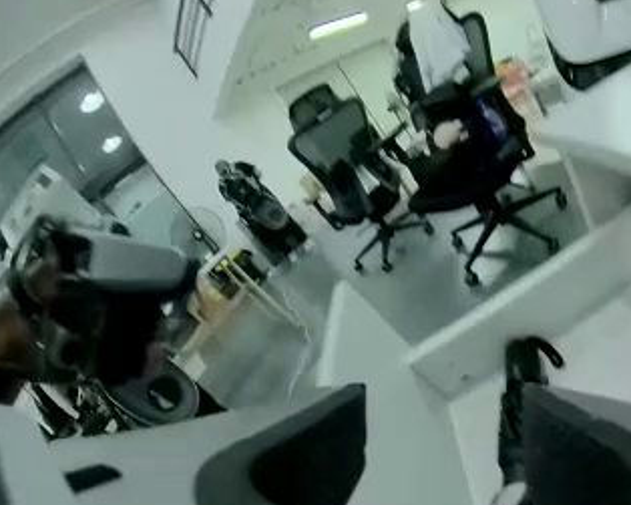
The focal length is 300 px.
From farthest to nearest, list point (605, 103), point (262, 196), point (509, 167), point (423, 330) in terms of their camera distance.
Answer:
1. point (262, 196)
2. point (423, 330)
3. point (509, 167)
4. point (605, 103)

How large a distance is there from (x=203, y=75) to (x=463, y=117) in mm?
4172

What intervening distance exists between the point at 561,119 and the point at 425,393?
0.978 feet

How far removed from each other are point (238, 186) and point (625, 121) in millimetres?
3476

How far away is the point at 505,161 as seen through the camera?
2.929 ft

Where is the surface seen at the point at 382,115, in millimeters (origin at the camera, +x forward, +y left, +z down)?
(5189, -1089, -2497)

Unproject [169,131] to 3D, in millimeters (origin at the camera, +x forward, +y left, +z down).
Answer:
(4449, 2198, -1669)

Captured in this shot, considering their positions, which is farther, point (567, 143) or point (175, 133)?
point (175, 133)

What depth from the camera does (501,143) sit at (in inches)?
39.63

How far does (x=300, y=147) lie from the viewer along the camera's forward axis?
5.510ft

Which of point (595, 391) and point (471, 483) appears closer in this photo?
point (595, 391)

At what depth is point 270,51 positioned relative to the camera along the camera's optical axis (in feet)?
12.936

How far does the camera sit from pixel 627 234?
0.607 feet

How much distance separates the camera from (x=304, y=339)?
89.10 inches

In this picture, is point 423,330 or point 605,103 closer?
point 605,103

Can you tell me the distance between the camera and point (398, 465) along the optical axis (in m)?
0.188

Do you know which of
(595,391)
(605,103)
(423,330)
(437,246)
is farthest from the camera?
(437,246)

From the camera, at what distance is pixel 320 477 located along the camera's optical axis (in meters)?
0.076

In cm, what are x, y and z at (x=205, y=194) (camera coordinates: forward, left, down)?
(471.0, 163.8, -83.0)

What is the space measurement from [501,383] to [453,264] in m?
1.290

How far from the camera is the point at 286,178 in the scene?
5.053 meters

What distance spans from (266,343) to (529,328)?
2.618 m

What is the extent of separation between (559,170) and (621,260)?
5.086 feet
